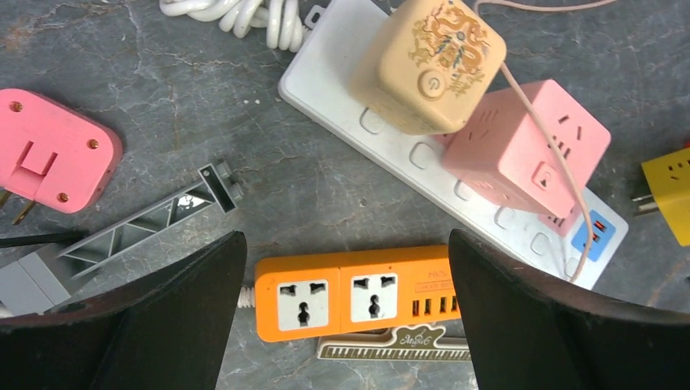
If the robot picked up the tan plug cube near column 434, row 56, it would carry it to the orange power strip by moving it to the left in the frame.
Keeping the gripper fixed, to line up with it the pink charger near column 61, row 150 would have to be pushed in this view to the right.
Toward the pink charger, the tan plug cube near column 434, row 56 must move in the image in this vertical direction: down.
